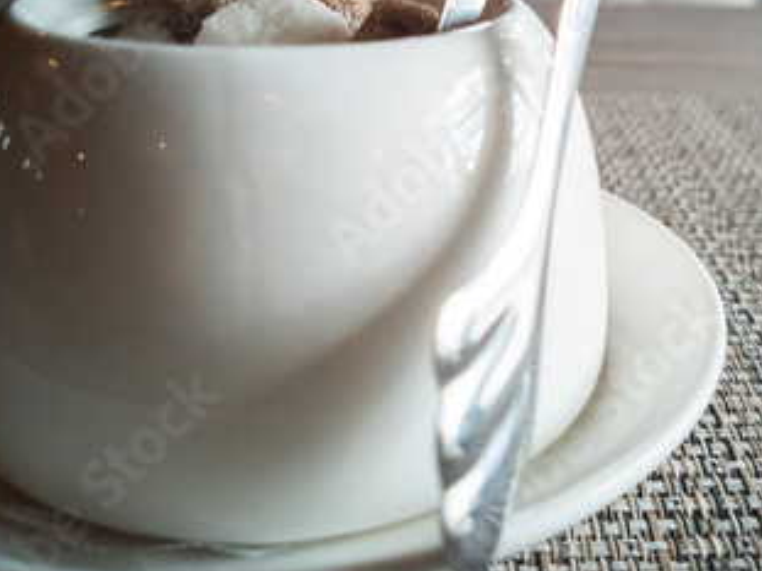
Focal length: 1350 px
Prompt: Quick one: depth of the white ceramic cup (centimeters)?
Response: 18.5

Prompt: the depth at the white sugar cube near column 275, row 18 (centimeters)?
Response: 20.9

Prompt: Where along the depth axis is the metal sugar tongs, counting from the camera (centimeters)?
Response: 18.8

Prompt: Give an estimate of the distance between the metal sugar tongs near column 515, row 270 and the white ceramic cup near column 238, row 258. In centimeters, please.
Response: 3.8

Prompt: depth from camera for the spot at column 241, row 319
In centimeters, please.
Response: 18.5

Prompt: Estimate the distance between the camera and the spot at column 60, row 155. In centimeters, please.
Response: 18.9

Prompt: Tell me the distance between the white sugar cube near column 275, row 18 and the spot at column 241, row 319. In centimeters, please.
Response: 5.0

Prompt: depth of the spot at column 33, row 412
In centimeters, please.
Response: 19.4

